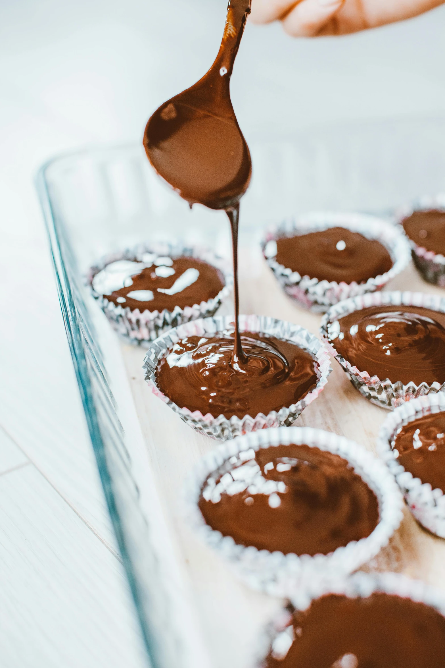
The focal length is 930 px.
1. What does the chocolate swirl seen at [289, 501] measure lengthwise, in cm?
I'd put the chocolate swirl seen at [289, 501] at 5.8 centimeters.
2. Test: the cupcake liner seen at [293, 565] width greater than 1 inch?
yep
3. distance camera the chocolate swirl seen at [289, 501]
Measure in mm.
Its depth is about 303 millimeters.
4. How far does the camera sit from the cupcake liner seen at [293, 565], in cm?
About 28.7 centimeters.
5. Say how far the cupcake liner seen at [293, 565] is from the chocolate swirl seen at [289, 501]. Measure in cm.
About 2.4 centimeters apart.
